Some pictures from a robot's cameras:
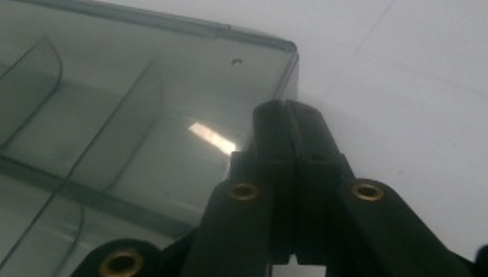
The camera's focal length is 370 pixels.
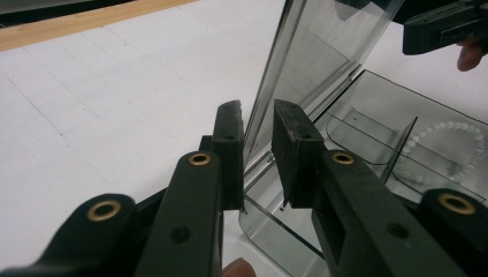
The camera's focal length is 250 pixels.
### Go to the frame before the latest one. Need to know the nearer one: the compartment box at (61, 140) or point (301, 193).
point (301, 193)

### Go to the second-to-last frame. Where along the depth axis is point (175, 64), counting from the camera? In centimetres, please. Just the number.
18.4

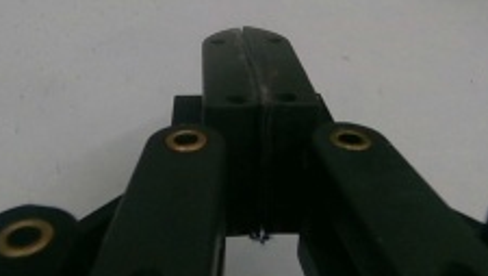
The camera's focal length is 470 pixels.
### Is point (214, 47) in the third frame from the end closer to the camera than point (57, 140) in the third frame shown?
Nope.

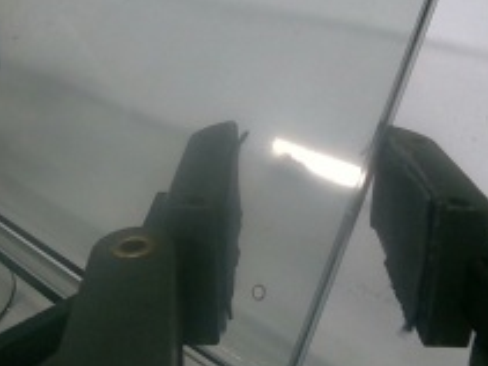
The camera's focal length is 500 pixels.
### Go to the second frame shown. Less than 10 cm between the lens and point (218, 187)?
Yep.

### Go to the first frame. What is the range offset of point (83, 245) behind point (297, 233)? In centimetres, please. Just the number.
4.8

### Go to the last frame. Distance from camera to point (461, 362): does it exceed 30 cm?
Nope.

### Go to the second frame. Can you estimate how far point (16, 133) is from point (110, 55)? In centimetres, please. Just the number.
12.7

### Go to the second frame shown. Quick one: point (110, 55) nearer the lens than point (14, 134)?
Nope.

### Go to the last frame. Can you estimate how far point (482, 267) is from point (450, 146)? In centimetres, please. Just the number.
11.0

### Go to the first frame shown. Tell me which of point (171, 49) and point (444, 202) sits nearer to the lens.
point (444, 202)

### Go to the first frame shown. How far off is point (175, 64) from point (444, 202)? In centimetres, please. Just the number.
13.2

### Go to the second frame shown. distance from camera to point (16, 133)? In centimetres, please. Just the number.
19.4

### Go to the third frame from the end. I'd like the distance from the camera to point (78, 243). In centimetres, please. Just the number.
5.0

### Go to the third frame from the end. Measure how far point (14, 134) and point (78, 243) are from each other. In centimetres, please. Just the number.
20.5

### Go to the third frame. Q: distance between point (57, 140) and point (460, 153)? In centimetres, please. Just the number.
11.8

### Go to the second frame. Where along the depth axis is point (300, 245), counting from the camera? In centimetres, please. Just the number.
12.0

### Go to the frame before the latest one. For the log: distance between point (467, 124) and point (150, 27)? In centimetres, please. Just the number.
10.7

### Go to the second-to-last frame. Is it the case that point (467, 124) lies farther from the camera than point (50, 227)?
Yep.

